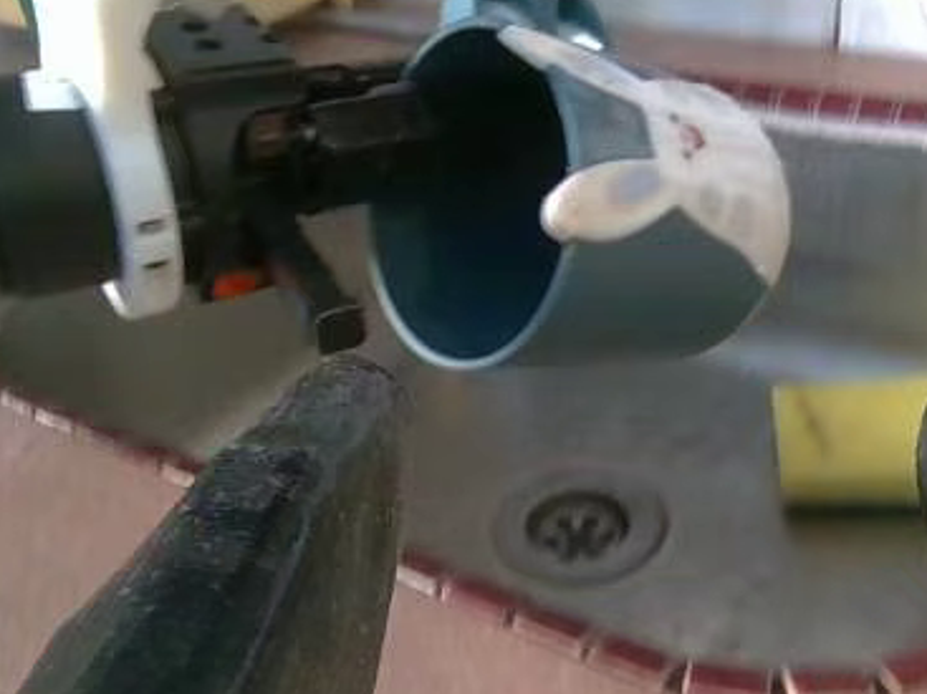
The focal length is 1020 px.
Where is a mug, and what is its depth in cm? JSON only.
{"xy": [604, 215], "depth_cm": 22.6}
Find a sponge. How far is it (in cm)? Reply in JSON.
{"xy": [844, 435], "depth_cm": 48.9}
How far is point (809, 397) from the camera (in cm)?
51.1
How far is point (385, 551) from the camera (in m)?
0.093
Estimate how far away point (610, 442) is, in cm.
54.4
